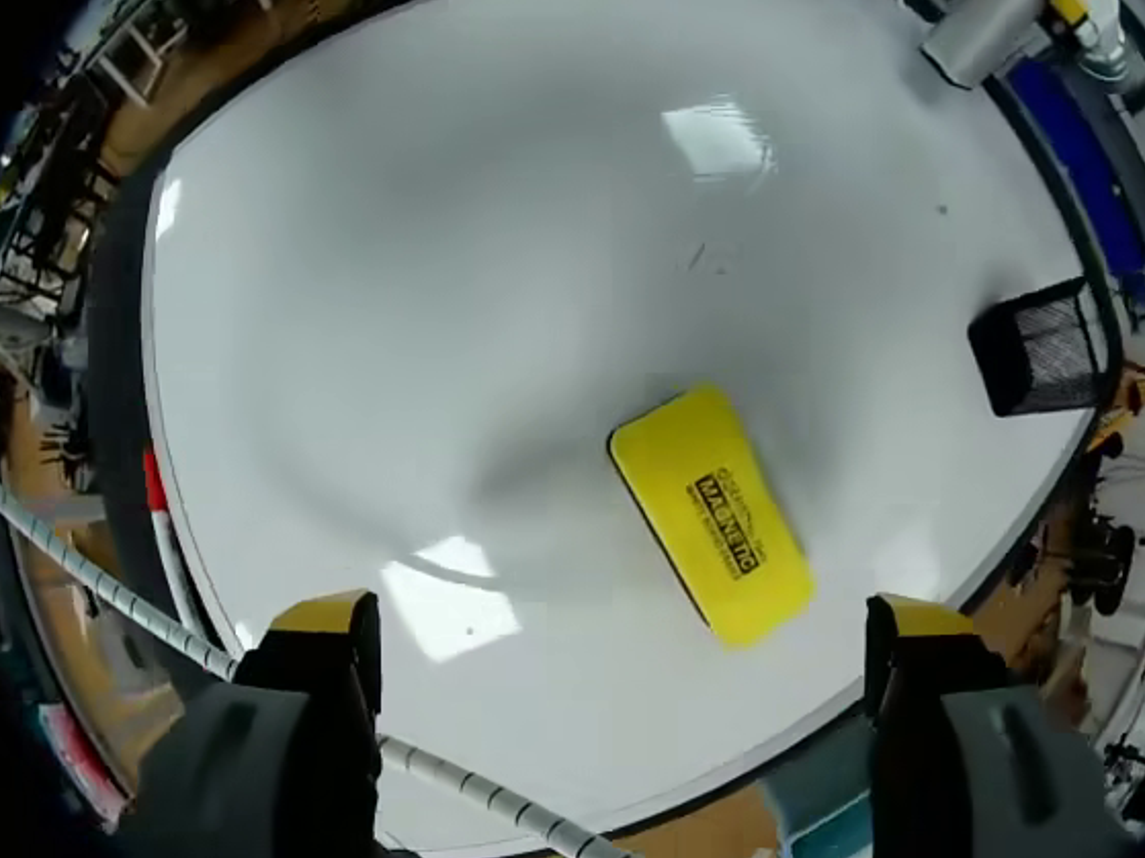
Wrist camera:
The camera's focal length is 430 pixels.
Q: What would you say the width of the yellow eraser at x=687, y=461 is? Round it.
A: 2 in
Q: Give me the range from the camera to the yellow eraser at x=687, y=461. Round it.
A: 7 in
